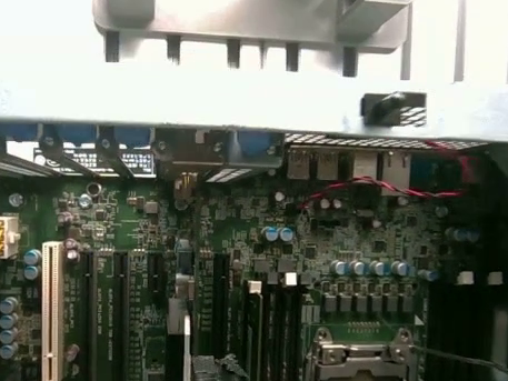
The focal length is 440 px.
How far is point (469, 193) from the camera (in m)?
0.28
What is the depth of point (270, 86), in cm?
12.1
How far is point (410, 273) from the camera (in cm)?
28.4
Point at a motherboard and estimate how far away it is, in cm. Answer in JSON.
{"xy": [280, 278], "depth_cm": 26.6}
